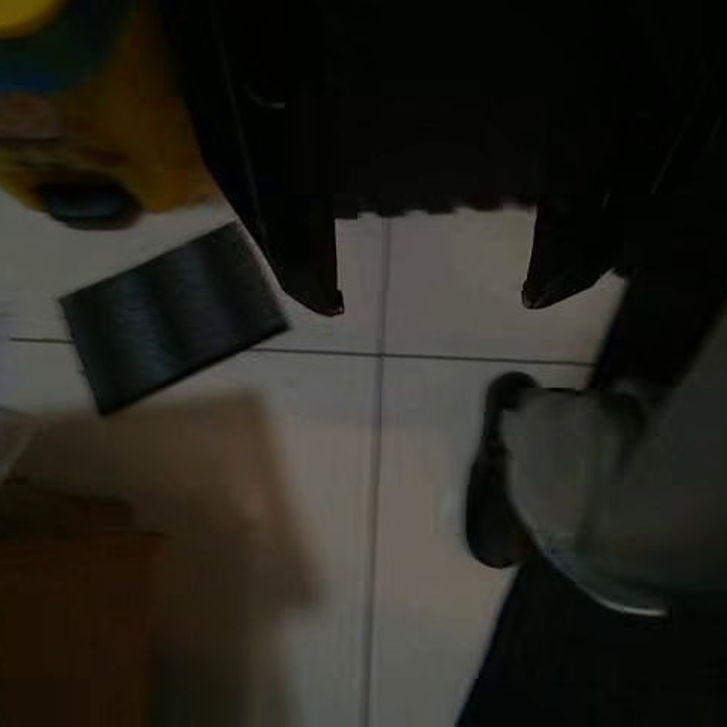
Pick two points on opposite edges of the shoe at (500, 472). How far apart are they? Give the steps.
Real span ≈ 18.5 cm
Edge pixels: (498, 568), (504, 376)
Apparent span = sqrt((504 - 498)^2 + (568 - 376)^2) = 192 px
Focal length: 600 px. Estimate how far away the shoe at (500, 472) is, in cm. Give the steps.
Distance = focal length * real span / apparent span = 600 * 18.5 / 192 = 57.8 cm
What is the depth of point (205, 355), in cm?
59.0
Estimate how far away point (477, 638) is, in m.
0.56
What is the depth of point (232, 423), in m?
0.59
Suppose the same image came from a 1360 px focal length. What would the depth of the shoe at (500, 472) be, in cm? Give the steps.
Distance = focal length * real span / apparent span = 1360 * 18.5 / 192 = 131.0 cm
